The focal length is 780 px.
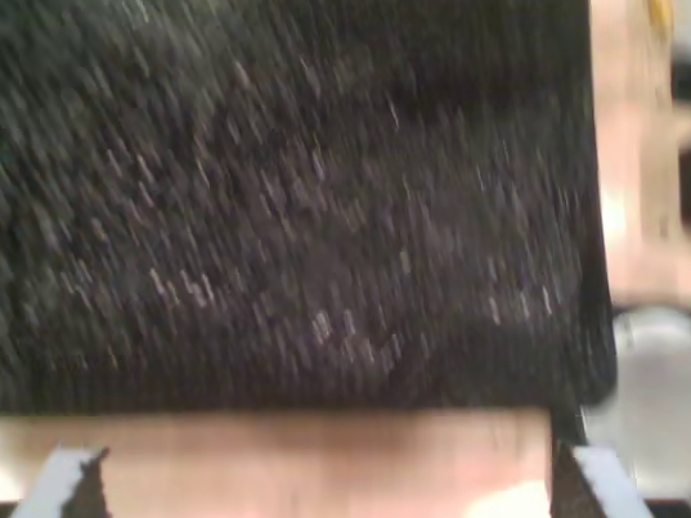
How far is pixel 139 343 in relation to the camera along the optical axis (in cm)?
33.8

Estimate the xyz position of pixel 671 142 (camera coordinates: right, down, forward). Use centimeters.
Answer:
(23.0, -8.3, 55.7)

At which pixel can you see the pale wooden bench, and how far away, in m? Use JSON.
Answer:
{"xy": [312, 471], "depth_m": 0.449}

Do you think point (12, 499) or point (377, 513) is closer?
point (12, 499)

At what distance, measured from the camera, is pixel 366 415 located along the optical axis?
1.523 feet

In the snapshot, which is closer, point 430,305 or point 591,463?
point 591,463

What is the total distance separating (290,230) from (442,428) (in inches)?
7.24

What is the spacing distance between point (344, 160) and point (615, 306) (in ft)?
0.790

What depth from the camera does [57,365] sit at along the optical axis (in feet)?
1.080

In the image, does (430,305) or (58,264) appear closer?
(58,264)

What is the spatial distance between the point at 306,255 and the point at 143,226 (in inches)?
2.92

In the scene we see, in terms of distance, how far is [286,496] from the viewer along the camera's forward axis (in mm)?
443

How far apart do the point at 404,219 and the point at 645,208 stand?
0.781 ft

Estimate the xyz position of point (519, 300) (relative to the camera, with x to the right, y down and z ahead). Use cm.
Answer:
(8.8, 2.1, 39.6)

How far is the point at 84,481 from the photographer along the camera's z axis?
118mm

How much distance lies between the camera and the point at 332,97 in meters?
0.391

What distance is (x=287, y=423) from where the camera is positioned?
0.448 m

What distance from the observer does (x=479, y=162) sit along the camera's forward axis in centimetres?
40.8
